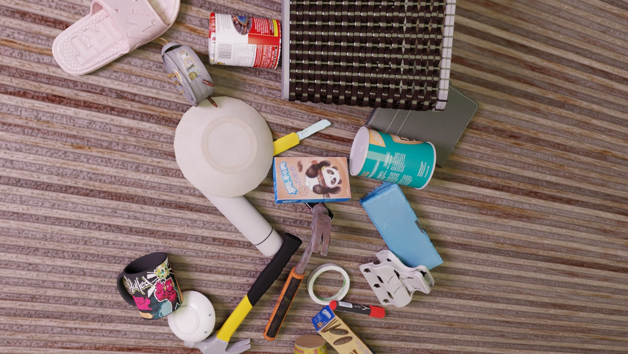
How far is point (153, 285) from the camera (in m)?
0.821
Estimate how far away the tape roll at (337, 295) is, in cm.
99.2
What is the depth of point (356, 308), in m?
1.002
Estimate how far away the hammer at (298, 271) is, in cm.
90.7
